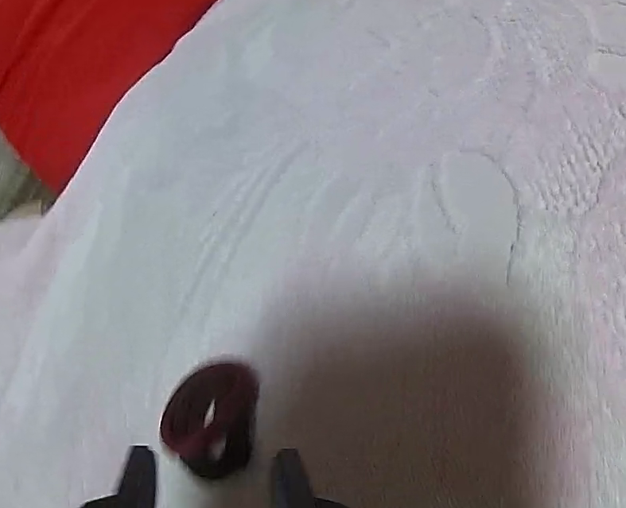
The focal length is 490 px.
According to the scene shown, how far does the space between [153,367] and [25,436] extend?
19.9cm

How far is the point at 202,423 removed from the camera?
6.77 inches

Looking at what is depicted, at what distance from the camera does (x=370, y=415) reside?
0.494ft

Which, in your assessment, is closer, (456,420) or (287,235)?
(456,420)

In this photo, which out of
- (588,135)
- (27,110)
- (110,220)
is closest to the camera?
(588,135)

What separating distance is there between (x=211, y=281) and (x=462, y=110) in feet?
0.467

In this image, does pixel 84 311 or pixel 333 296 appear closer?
pixel 333 296

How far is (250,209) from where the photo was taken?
0.243 m

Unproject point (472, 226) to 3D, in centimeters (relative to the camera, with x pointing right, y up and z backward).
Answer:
(5.4, 1.0, -15.9)

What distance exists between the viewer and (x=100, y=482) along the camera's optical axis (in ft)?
0.750

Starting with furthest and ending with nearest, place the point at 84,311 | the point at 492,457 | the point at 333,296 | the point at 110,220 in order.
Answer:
the point at 110,220 → the point at 84,311 → the point at 333,296 → the point at 492,457

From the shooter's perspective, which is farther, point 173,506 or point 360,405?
point 173,506

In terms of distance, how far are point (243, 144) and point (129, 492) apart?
222 mm

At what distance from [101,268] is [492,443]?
12.36 inches

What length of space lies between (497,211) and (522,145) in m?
0.028

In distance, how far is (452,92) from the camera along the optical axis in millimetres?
190

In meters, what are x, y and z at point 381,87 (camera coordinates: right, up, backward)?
(0.034, 0.078, -0.219)

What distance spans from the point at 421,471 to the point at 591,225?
8.9 cm

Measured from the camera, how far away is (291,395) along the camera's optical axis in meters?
0.175

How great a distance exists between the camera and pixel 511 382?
12.7 centimetres

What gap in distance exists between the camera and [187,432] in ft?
0.574

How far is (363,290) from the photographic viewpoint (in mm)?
175

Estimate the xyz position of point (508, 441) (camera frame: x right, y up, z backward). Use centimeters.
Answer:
(5.6, -4.8, -11.9)
